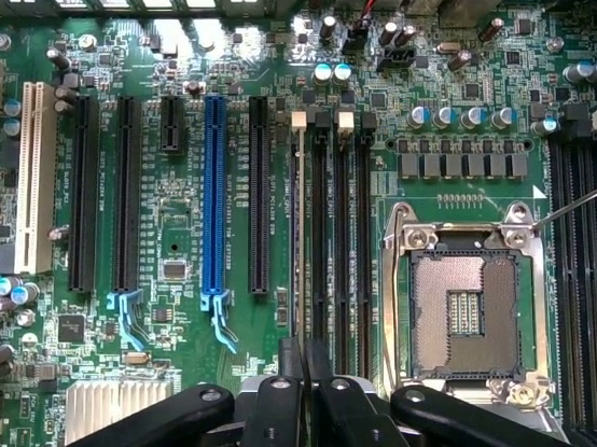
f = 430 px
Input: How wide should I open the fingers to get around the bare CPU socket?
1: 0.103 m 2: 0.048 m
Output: 2: 0.048 m
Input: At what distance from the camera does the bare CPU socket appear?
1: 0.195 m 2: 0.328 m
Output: 1: 0.195 m
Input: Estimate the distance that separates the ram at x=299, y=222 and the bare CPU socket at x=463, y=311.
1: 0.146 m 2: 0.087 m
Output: 2: 0.087 m
